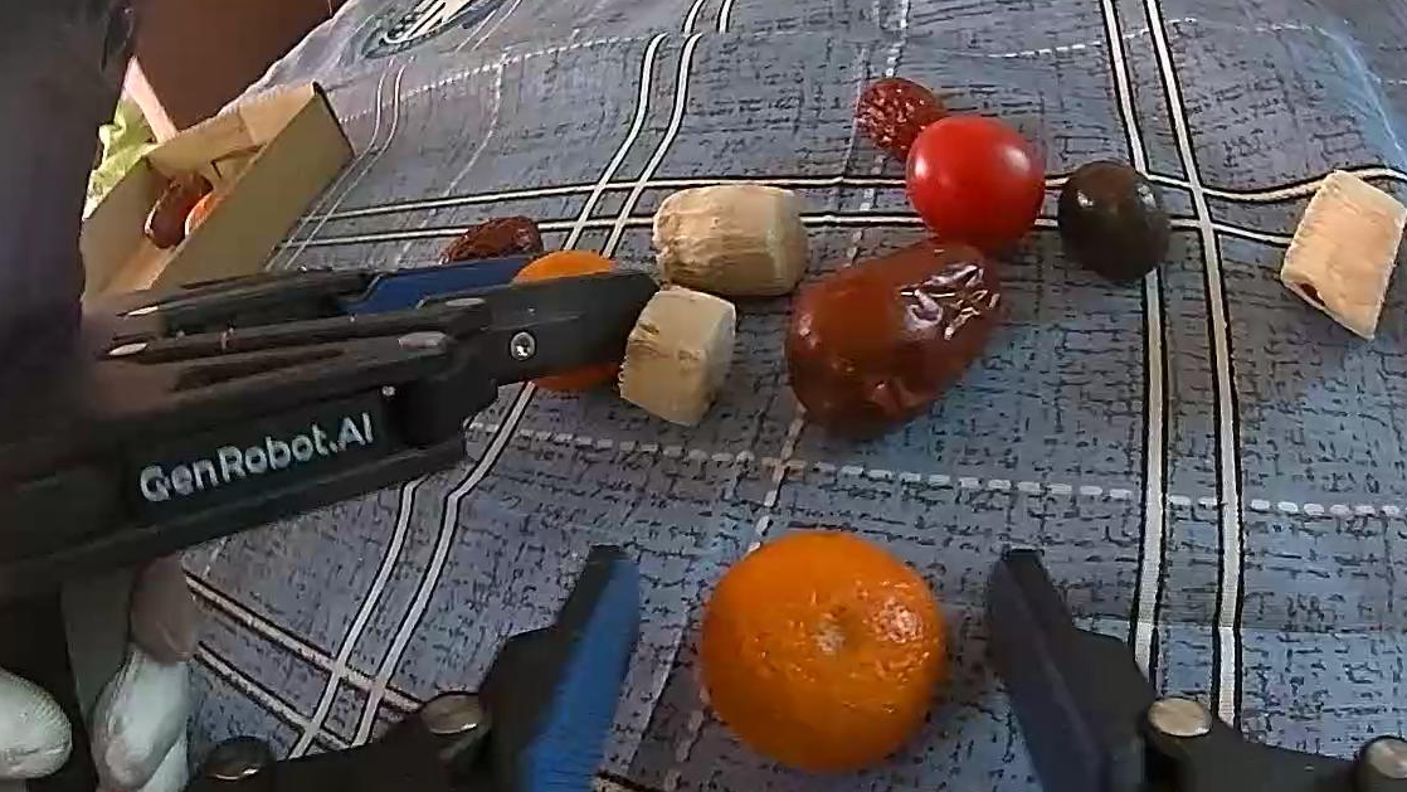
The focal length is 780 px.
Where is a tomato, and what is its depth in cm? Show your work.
Pixel: (970, 173)
Edge pixels: (909, 158), (1041, 201)
Size in the image = √((1041 − 909)² + (201 − 158)²) = 139 px
True size ≈ 3.0 cm
Distance from the camera = focal length × true size ÷ size in the image = 780 × 3.0 ÷ 139 = 16.8 cm
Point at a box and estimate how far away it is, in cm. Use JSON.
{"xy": [271, 150], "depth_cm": 25.4}
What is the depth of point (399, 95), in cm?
30.0
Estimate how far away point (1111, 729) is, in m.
0.070
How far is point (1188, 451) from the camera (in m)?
0.132
